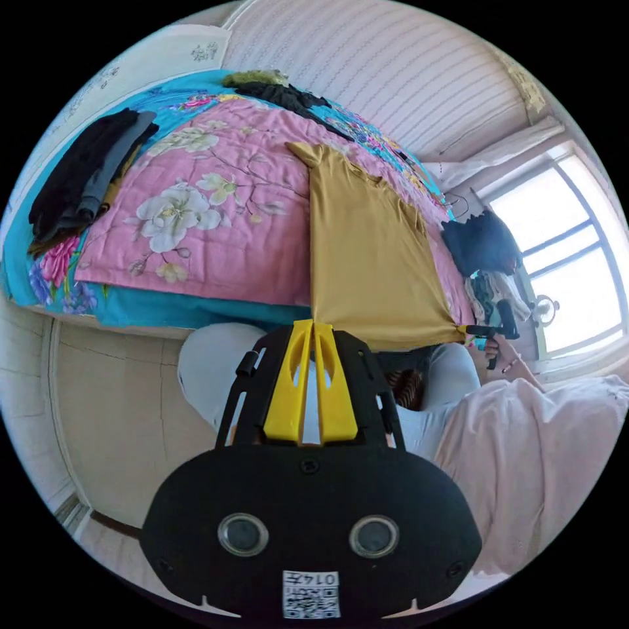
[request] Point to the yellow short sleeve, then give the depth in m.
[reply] 367,252, 0.409m
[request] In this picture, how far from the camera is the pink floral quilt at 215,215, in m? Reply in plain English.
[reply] The pink floral quilt at 215,215 appears at a camera distance of 0.250m.
